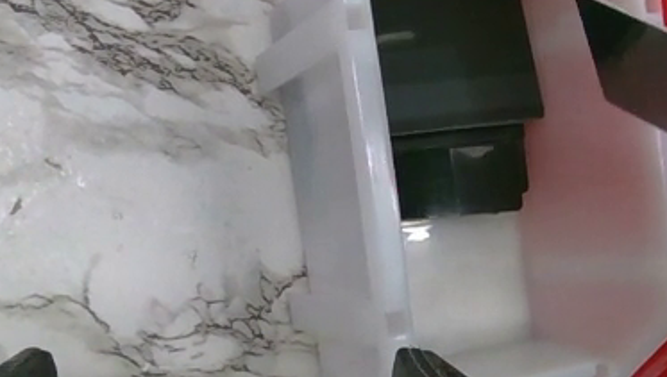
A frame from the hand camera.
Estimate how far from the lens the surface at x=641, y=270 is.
281 millimetres

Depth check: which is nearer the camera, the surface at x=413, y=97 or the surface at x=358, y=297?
The surface at x=358, y=297

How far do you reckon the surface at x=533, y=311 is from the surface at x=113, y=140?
188 millimetres

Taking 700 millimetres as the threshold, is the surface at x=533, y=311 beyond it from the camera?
No

